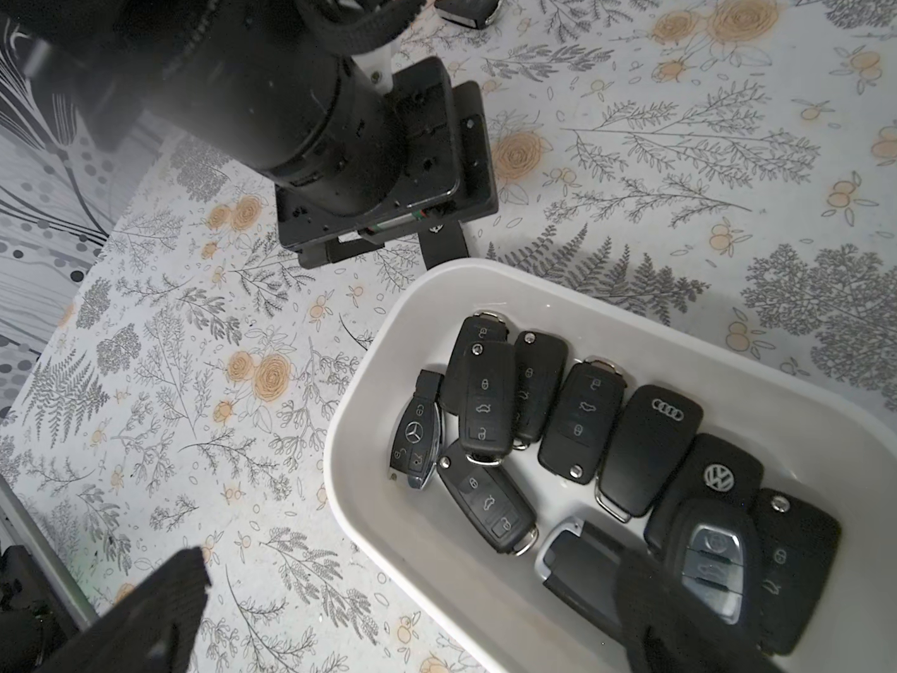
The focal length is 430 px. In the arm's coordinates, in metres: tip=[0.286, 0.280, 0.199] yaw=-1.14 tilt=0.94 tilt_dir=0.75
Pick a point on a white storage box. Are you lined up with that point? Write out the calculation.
White storage box: at (834, 459)
Where the gripper would land, going straight down: (531, 548)
Gap right in the image ≈ 0.139 m
Gap up in the image ≈ 0.037 m
Image right, in the arm's axes = (cos(yaw), sin(yaw)) = (cos(-1.14), sin(-1.14)) = (0.418, -0.909)
Image up, in the arm's axes = (-sin(yaw), cos(yaw)) = (0.909, 0.418)
Move = gap right * image right + gap up * image up = 0.139 * (0.418, -0.909) + 0.037 * (0.909, 0.418) = (0.092, -0.111) m
Target = tip + move = (0.286, 0.280) + (0.092, -0.111) = (0.378, 0.169) m
Length of the move = sqrt(0.092^2 + (-0.111)^2) = 0.144 m
Lined up (within 0.02 m)? 0.144 >= 0.02, so no
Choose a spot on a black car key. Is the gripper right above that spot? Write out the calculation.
Black car key: at (801, 532)
Where the gripper would land, going straight down: (531, 548)
Gap right in the image ≈ 0.123 m
Gap up in the image ≈ 0.009 m
Image right, in the arm's axes = (cos(yaw), sin(yaw)) = (cos(-1.14), sin(-1.14)) = (0.418, -0.909)
Image up, in the arm's axes = (-sin(yaw), cos(yaw)) = (0.909, 0.418)
Move = gap right * image right + gap up * image up = 0.123 * (0.418, -0.909) + 0.009 * (0.909, 0.418) = (0.060, -0.108) m
Target = tip + move = (0.286, 0.280) + (0.060, -0.108) = (0.346, 0.172) m
Length of the move = sqrt(0.060^2 + (-0.108)^2) = 0.124 m
Lined up (within 0.02 m)? 0.124 >= 0.02, so no
